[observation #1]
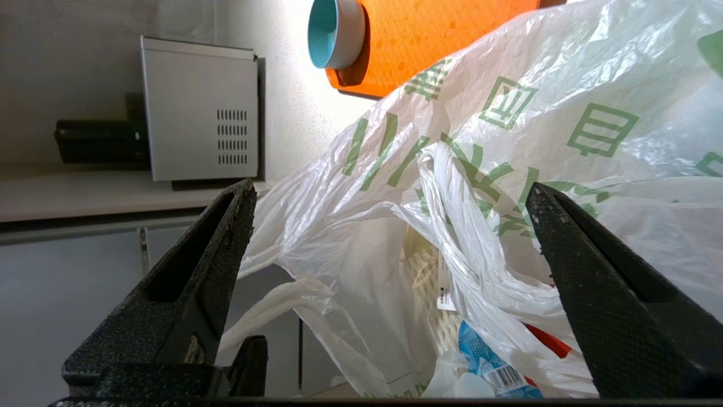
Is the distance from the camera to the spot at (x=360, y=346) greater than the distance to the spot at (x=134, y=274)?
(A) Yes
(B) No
B
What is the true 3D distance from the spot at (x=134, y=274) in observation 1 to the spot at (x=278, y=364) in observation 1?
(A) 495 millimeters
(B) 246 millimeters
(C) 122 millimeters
A
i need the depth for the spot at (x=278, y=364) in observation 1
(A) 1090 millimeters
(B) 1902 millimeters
A
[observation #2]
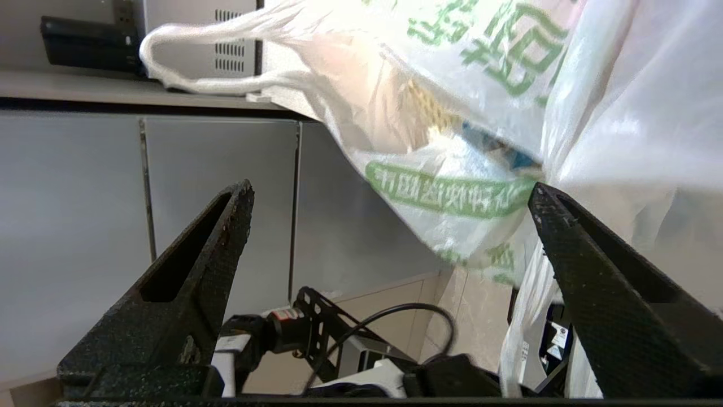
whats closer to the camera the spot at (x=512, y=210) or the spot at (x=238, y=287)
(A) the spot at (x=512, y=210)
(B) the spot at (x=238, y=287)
A
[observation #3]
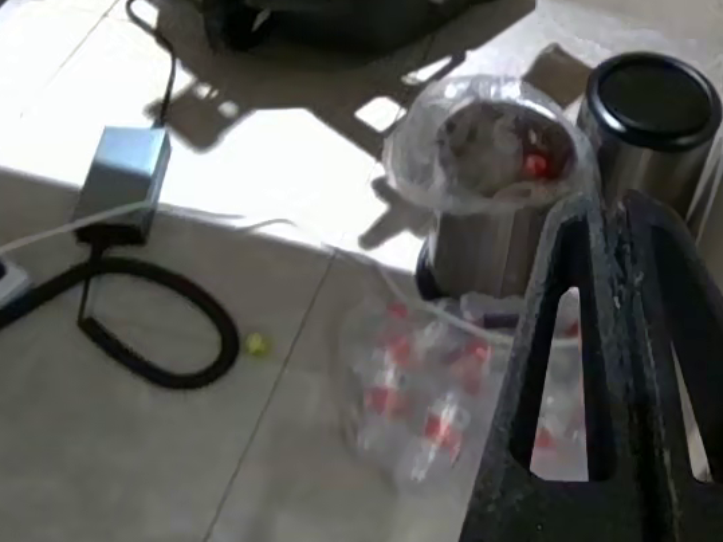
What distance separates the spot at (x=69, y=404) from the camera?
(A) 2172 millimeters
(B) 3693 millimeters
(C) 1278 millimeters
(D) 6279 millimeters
C
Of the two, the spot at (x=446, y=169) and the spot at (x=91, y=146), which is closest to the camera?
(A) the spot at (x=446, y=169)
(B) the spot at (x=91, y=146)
A
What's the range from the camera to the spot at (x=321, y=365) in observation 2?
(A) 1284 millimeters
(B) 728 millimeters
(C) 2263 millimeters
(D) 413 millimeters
B
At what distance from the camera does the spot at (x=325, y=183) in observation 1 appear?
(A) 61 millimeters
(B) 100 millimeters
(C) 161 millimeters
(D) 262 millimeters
D
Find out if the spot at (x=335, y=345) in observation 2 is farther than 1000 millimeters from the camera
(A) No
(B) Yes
A
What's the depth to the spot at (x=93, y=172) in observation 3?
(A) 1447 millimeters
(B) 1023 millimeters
A
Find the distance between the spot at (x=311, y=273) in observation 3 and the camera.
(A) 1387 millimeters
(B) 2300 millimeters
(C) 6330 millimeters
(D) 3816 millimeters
A
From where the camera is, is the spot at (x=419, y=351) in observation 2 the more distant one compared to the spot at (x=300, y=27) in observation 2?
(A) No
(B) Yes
B
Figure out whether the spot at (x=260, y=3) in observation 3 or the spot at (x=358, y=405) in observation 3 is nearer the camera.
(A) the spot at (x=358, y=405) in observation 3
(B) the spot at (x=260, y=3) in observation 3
A
